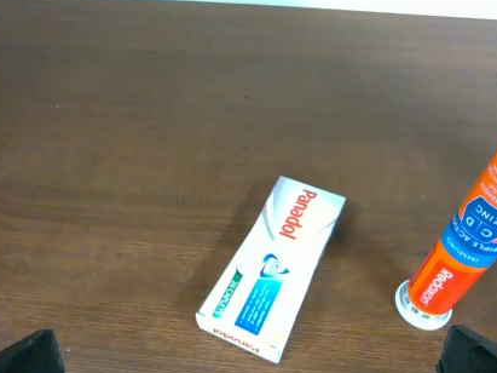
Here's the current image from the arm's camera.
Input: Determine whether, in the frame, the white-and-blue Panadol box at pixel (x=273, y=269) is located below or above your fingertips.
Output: Above
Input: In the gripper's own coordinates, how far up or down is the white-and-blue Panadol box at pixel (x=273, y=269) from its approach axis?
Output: 6.1 cm down
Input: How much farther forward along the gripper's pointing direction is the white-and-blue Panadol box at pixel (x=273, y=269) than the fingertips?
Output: 12.2 cm
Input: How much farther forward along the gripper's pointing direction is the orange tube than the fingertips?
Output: 8.3 cm
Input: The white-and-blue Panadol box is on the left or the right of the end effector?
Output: Right
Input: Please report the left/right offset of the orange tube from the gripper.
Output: 10.2 cm right
